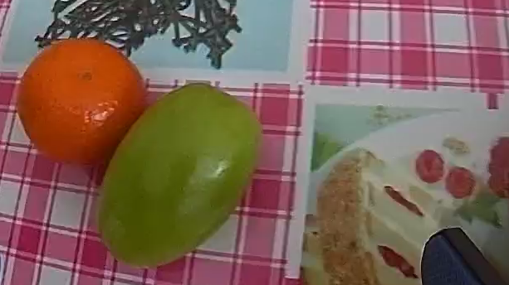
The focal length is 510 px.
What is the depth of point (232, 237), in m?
0.148
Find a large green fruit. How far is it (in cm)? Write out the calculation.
Location: (180, 171)
Opposite edges: (123, 262), (228, 94)
Size in the image = sqrt((228 - 123)**2 + (262 - 94)**2) = 198 px
Actual size ~ 5.4 cm
Depth = focal length * actual size / size in the image = 510 * 5.4 / 198 = 13.9 cm
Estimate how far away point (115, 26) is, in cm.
18.6
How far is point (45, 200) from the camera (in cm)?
16.7
